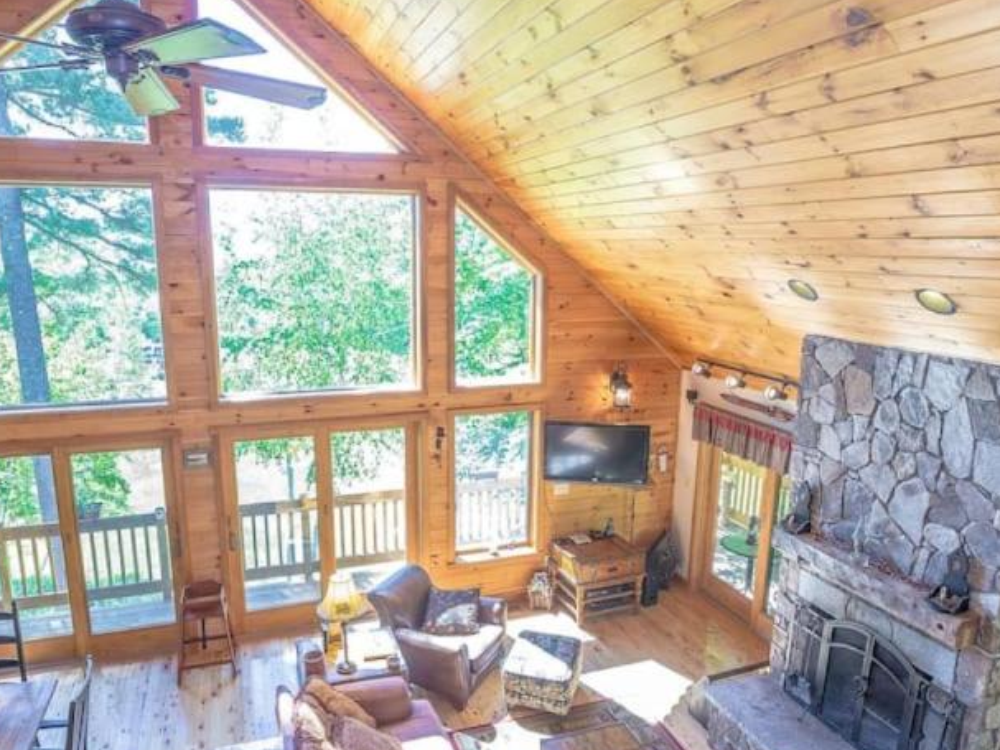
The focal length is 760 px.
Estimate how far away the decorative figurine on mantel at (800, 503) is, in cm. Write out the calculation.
Edges: (810, 481), (793, 533)
Physical size ≈ 37.2 cm
Apparent size = √((810 − 793)² + (533 − 481)²) = 55 px
Distance from the camera = focal length × physical size ÷ apparent size = 760 × 37.2 ÷ 55 = 514.0 cm
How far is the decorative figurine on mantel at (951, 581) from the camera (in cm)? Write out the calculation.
Edges: (967, 554), (937, 610)
Physical size ≈ 33.8 cm
Apparent size = √((967 − 937)² + (610 − 554)²) = 64 px
Distance from the camera = focal length × physical size ÷ apparent size = 760 × 33.8 ÷ 64 = 401.4 cm
